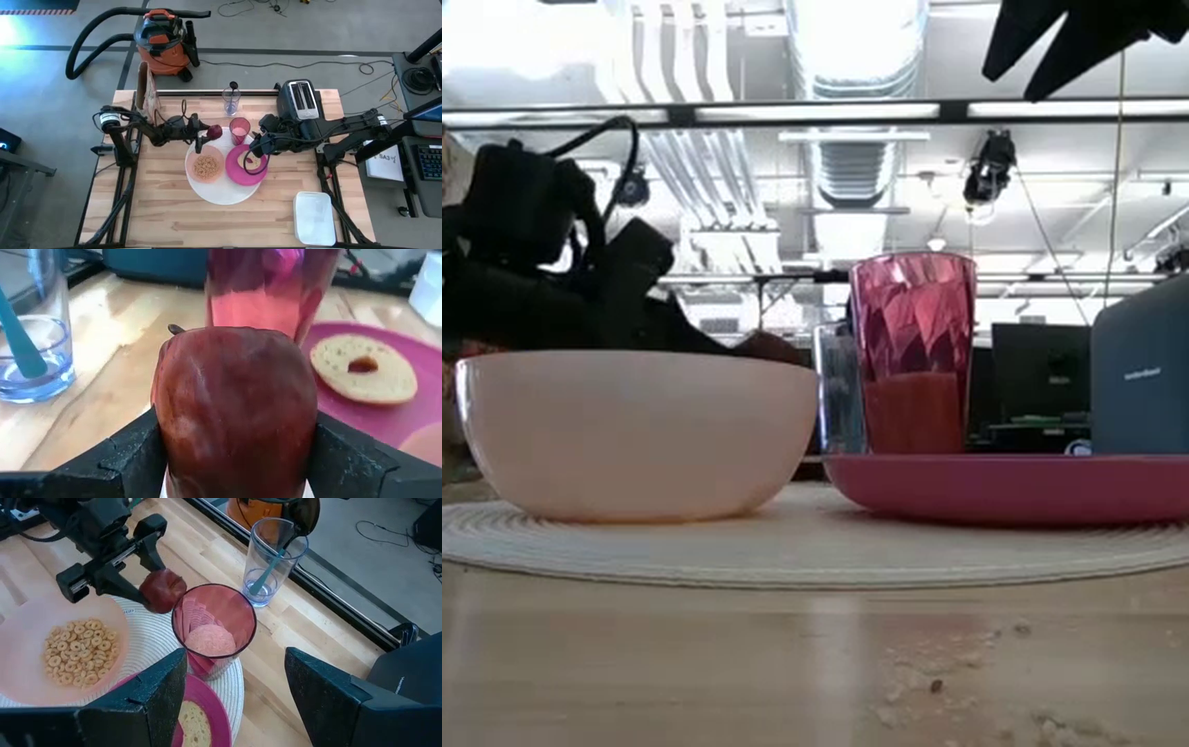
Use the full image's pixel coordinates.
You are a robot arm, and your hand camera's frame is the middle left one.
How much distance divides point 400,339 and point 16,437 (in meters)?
0.371

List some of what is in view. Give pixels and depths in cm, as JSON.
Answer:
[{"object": "teal-handled spoon", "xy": [3, 303], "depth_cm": 15.7}, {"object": "bagel", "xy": [362, 367], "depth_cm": 27.4}, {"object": "dark red apple", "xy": [235, 407], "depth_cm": 7.6}]

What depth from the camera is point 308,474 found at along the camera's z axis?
0.307 feet

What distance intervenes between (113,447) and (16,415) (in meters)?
0.173

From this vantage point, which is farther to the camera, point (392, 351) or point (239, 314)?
point (392, 351)

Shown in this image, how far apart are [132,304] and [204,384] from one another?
32.1 cm

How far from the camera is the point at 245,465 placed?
7.8cm

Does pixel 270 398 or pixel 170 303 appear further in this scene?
pixel 170 303

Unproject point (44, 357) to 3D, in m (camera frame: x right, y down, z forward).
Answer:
(-0.126, -0.011, 0.192)

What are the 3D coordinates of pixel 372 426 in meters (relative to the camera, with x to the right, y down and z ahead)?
(0.117, 0.041, 0.221)

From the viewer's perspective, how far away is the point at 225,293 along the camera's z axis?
0.165m

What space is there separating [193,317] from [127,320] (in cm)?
8.2

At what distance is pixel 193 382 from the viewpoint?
0.257 feet

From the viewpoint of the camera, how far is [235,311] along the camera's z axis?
168 mm

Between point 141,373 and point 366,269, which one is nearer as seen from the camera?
point 141,373

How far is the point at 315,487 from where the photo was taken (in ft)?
0.296

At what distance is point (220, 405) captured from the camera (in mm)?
76

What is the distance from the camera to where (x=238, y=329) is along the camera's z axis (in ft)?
0.276
